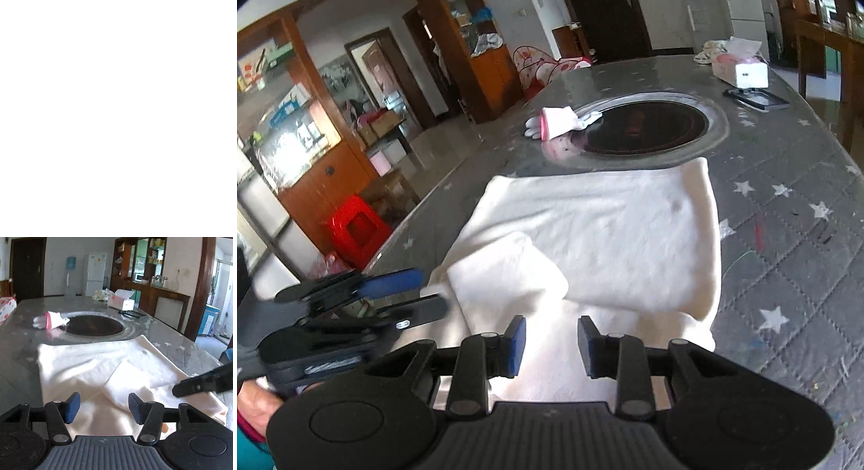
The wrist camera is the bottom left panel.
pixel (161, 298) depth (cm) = 256
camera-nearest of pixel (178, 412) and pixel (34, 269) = pixel (178, 412)
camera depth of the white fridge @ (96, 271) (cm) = 358
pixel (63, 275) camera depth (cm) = 363
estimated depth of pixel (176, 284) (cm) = 219
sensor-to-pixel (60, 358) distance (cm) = 29
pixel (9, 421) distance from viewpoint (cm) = 6
